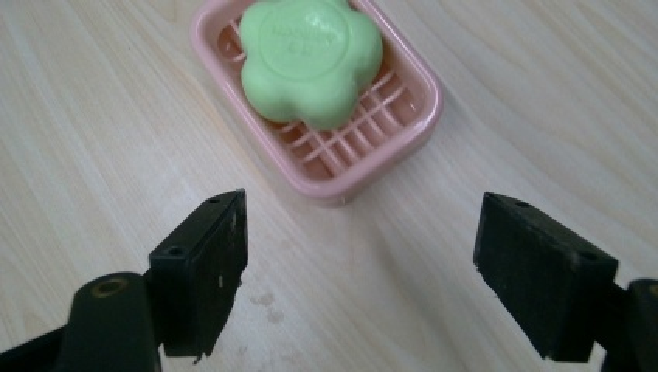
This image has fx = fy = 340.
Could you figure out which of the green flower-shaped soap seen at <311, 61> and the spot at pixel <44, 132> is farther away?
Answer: The spot at pixel <44, 132>
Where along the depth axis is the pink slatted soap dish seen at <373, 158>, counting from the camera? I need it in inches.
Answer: ~6.0 inches
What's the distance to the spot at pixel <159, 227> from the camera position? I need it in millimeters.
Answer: ~193 millimeters
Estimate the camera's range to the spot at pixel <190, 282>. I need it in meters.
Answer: ~0.065 meters
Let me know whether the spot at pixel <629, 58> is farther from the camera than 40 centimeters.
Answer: No
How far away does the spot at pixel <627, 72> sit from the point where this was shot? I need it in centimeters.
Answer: ~17.9 centimeters
